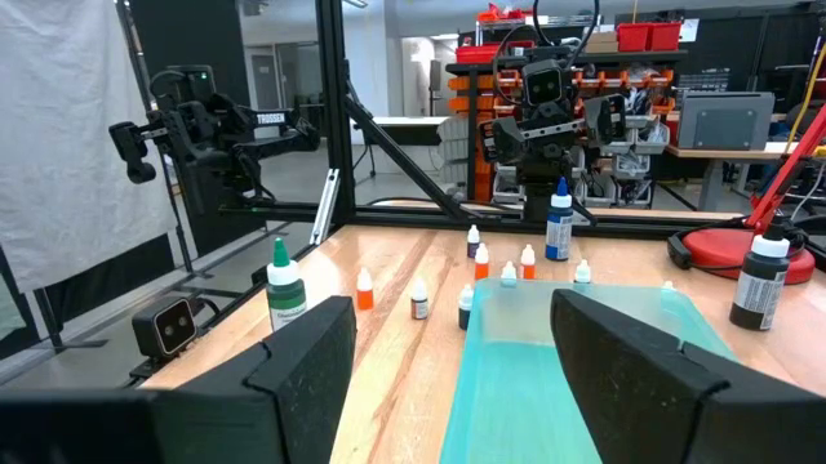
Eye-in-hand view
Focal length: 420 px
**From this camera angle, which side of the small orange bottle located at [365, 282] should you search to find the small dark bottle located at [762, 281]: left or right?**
right

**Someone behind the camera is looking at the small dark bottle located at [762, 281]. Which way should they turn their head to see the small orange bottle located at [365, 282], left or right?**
left

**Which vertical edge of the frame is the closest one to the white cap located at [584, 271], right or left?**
right

